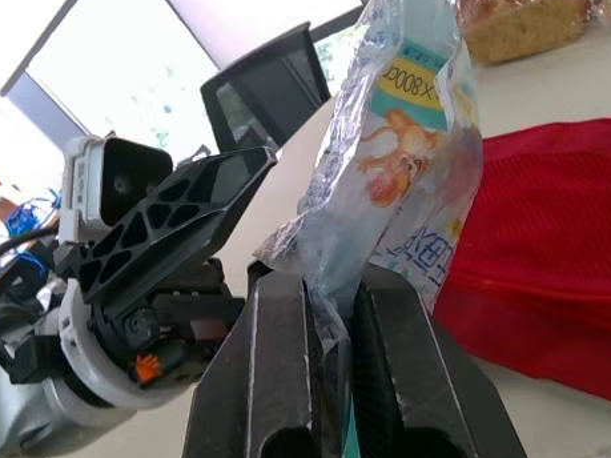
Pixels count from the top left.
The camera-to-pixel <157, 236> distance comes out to 0.17 meters.
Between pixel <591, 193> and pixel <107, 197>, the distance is 0.26 meters.
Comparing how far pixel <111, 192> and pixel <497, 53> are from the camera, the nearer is pixel <111, 192>.
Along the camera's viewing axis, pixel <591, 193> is 0.31 meters out.
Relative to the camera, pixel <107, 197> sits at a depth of 0.22 meters.
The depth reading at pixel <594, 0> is 0.47 meters.
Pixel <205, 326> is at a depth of 0.20 meters.
